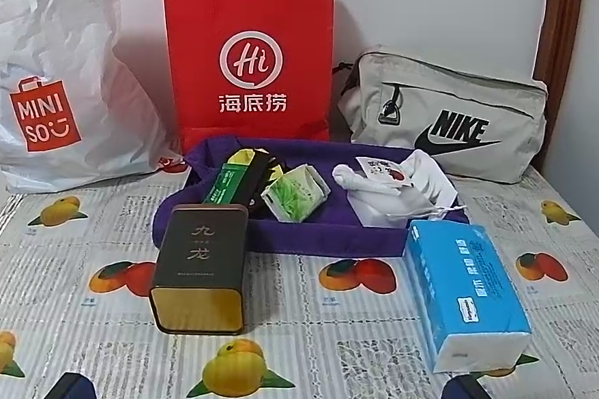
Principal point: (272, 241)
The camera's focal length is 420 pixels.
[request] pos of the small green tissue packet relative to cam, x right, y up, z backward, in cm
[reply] 3.7, 8.2, -49.0
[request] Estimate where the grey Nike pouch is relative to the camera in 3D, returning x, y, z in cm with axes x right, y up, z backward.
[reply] 32.8, 20.2, -56.5
